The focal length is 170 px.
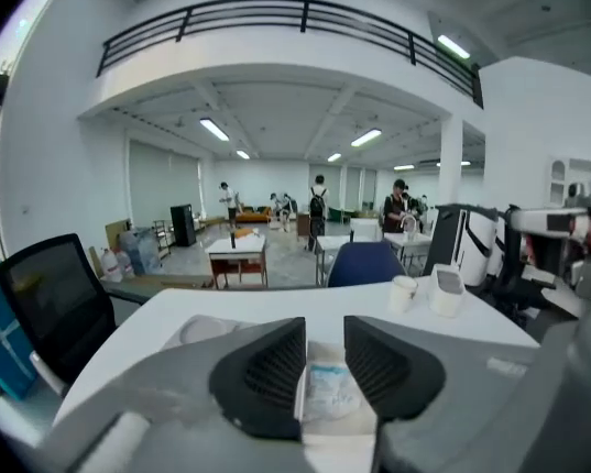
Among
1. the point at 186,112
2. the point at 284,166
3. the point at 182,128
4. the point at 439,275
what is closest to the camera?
the point at 439,275

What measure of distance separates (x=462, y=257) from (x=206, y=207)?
6.427 m

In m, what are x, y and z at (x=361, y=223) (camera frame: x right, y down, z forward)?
(1.762, -0.339, 4.194)

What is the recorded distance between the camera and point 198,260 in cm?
305.8

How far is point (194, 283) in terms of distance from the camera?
2.079 meters

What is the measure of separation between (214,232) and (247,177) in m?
2.006

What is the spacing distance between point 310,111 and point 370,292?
3.084 meters

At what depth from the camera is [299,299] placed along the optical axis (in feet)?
1.793

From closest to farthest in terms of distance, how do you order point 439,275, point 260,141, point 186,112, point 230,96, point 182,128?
point 439,275 < point 230,96 < point 186,112 < point 182,128 < point 260,141

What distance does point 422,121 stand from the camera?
6.745 feet

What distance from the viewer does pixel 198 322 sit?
0.332m

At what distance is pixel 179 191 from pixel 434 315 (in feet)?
17.809

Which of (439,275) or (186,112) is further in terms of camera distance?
(186,112)

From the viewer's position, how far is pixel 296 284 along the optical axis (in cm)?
239.5

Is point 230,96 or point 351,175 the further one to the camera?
point 351,175

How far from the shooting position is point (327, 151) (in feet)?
14.697

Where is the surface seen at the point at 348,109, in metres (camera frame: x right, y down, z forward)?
(0.827, -2.151, 2.272)

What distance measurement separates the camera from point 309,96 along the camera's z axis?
2.020 m

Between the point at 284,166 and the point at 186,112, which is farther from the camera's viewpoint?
the point at 284,166

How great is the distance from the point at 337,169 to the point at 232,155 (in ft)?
11.069

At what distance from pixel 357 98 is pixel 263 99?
1436 millimetres

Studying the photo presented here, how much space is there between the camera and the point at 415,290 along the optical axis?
401 mm

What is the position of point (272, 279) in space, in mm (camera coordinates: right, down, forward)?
(-363, 671, 2533)
